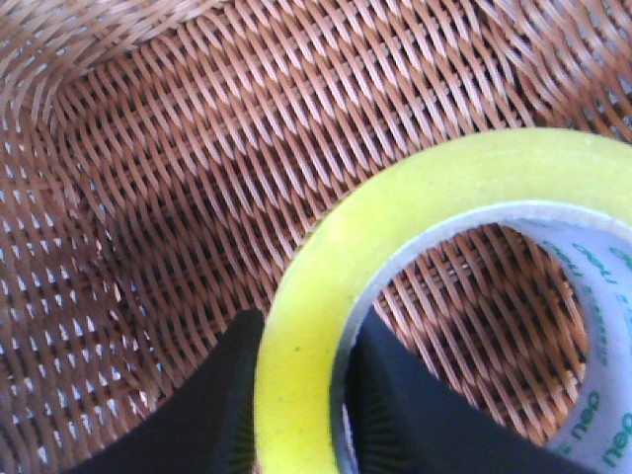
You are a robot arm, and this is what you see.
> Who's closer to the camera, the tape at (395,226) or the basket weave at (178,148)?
tape
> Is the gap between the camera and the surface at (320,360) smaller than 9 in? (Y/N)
Y
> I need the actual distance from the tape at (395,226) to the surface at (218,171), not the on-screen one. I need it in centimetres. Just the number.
11.3
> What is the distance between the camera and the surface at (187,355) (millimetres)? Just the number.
184
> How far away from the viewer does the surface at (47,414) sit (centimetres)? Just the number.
15.2
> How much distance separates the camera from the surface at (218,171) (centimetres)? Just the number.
18.8
